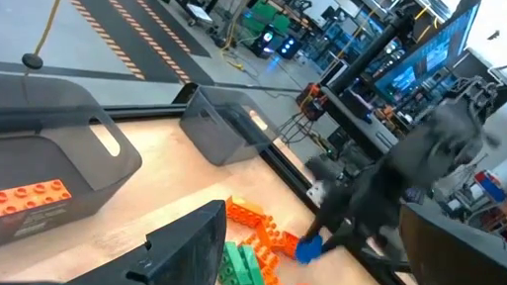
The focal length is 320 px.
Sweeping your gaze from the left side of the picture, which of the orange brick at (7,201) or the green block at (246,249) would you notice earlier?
the orange brick
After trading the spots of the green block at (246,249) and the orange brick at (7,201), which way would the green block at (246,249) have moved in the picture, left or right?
left
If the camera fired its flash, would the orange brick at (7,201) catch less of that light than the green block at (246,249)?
no
